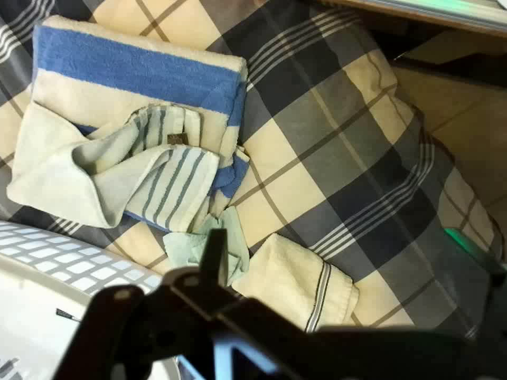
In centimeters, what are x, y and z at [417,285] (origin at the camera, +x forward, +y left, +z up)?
(64.9, -27.6, -16.2)

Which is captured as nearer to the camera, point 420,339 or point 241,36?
point 420,339

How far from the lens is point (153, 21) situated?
0.631m

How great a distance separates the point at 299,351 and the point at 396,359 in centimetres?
2.3

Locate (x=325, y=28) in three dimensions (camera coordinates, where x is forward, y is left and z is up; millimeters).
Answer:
(640, -119, 269)

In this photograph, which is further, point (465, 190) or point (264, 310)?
point (465, 190)

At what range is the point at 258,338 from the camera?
0.277 feet

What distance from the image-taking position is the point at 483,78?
1129mm

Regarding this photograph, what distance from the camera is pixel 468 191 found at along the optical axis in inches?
30.43

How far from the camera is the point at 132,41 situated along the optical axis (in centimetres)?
61.9

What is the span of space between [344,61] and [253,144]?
0.211 m

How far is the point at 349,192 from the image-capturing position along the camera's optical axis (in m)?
0.638

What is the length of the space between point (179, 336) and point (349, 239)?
56.5cm

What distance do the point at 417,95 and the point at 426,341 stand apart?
1.309m

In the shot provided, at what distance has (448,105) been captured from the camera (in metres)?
1.242

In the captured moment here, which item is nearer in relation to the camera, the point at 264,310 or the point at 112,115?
the point at 264,310

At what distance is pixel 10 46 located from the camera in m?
0.703

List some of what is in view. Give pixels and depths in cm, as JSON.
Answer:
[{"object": "cream towel", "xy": [284, 276], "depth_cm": 65.8}, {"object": "pale striped towel", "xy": [56, 179], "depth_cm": 63.0}]
